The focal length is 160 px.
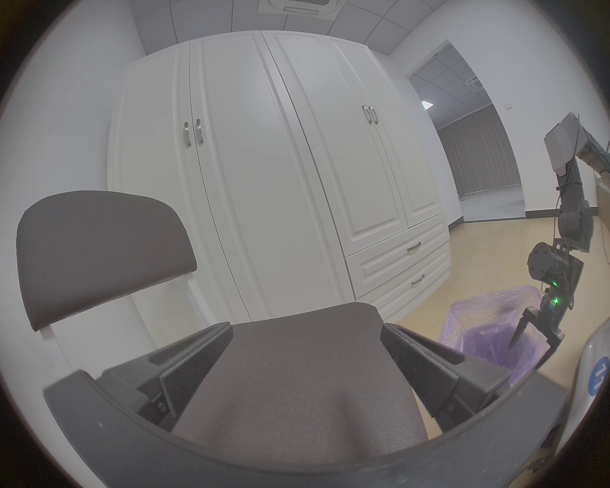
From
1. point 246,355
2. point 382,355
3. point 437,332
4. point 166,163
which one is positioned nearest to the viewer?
point 382,355

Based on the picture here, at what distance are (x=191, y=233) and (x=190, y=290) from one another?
0.207 metres

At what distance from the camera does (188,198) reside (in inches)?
18.13

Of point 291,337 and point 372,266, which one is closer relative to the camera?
point 291,337

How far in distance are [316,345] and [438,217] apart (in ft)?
3.393

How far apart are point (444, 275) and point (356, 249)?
74.2 cm

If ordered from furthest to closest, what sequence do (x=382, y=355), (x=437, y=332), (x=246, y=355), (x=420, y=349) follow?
(x=437, y=332) → (x=246, y=355) → (x=382, y=355) → (x=420, y=349)

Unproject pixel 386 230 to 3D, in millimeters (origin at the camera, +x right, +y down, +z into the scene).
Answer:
(363, -62, 685)

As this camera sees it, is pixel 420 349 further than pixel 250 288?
No

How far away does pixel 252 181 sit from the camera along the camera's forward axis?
52.2 centimetres

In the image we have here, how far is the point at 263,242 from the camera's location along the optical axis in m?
0.538

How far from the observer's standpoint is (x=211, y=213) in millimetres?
487

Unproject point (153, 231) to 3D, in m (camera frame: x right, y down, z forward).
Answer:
(-0.316, -0.027, 0.267)

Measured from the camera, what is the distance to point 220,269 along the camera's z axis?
0.499 m

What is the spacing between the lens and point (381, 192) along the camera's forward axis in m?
0.676

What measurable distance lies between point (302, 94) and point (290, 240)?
64.0 centimetres

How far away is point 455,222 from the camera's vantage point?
5.749 feet

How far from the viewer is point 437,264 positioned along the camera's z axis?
2.665 ft

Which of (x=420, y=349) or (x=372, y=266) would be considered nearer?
(x=420, y=349)

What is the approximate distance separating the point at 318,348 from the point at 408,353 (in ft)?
0.569

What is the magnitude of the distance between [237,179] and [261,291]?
38.8 centimetres

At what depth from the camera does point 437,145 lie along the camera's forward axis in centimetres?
160.2

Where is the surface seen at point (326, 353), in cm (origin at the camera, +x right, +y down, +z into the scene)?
(2.8, 14.3, 19.1)
